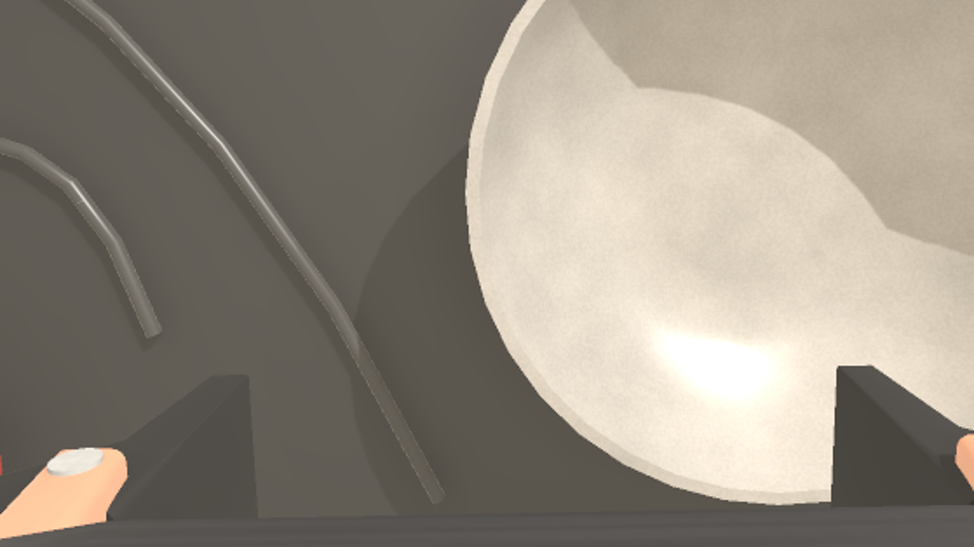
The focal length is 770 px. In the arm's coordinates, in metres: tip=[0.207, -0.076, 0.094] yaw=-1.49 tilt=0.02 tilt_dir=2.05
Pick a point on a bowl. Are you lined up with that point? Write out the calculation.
Bowl: pixel (791, 168)
Spot straight below the gripper: (548, 276)
Offset right in the picture ≈ 0.065 m
Offset up in the picture ≈ 0.024 m
Picture right, in the arm's axes = (cos(yaw), sin(yaw)) = (cos(-1.49), sin(-1.49)) = (0.081, -0.997)
Picture up, in the arm's axes = (-sin(yaw), cos(yaw)) = (0.997, 0.081)
Move = offset right × picture right + offset up × picture up = 0.065 × (0.081, -0.997) + 0.024 × (0.997, 0.081) = (0.029, -0.063) m
Target = tip + move = (0.207, -0.076) + (0.029, -0.063) = (0.236, -0.139) m
Length of the move = √(0.029² + (-0.063)²) = 0.069 m
Lined up (within 0.02 m)? 0.069 ≥ 0.02, so no
